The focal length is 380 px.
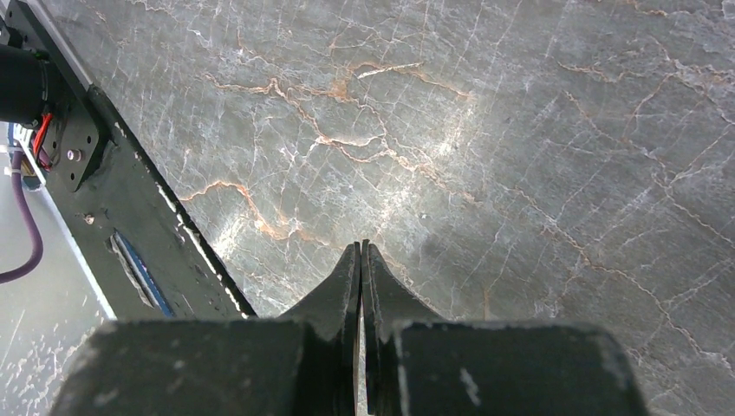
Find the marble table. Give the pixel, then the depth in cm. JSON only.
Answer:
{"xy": [520, 156], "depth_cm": 15.5}

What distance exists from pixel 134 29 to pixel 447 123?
25.5 centimetres

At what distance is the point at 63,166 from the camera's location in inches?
12.48

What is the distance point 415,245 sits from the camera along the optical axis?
17.9 cm

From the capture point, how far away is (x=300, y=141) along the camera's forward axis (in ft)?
0.69

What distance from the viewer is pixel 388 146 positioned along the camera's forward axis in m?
0.18

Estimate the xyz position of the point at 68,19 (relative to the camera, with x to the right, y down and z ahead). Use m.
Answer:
(-0.257, -0.165, 0.322)

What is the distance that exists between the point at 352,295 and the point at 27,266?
1.445 ft

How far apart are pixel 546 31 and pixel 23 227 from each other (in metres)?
0.48

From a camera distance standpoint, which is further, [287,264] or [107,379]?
[287,264]

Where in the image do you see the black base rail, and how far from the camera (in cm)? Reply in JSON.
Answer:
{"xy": [130, 234], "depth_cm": 28.7}

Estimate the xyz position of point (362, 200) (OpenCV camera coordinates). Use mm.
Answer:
(-1, -4, 191)

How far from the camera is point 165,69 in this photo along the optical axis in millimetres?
262

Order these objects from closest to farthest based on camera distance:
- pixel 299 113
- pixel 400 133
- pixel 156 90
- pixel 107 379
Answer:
pixel 107 379 < pixel 400 133 < pixel 299 113 < pixel 156 90

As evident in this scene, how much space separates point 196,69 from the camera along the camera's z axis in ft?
0.81

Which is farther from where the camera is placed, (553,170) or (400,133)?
(400,133)

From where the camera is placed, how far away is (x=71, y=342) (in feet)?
1.10

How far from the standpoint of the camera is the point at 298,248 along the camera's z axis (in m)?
0.21

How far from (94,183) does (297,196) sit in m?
0.21
